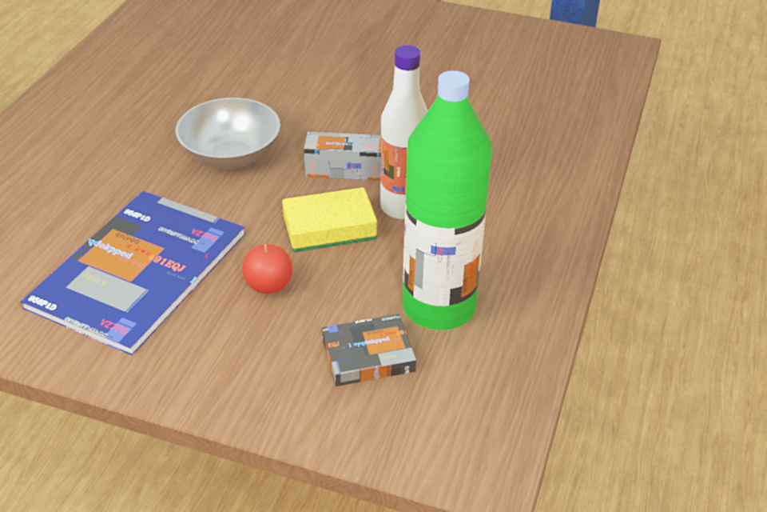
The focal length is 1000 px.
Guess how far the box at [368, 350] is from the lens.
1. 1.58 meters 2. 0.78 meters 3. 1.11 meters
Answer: 3
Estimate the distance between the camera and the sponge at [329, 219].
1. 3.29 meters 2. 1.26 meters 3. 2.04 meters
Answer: 2
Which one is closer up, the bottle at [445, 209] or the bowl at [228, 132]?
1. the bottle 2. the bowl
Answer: 1
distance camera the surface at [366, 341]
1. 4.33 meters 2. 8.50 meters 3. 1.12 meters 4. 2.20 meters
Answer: 3
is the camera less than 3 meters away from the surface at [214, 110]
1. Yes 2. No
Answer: 1
